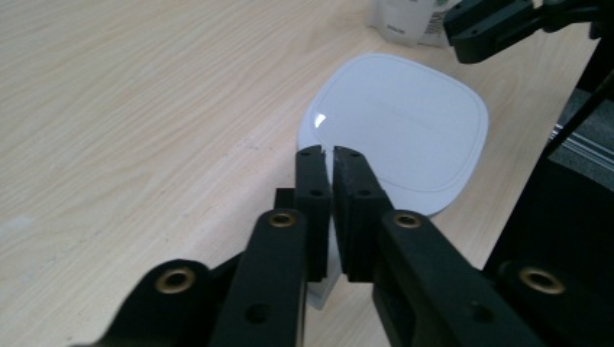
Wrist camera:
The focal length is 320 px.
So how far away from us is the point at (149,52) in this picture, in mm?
327 mm from the camera.

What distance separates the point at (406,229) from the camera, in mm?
Around 72 mm.

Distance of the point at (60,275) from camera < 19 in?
yes

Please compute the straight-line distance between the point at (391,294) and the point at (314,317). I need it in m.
Somewhere around 0.140 m.

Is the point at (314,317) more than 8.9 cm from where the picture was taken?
yes

